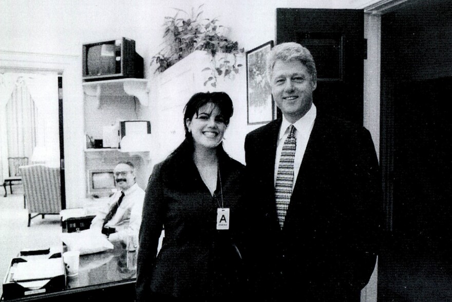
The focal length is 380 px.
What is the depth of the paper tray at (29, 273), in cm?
168.5
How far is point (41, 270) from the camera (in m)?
1.813
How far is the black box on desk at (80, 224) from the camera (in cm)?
340.3
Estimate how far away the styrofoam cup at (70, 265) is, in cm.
187.0
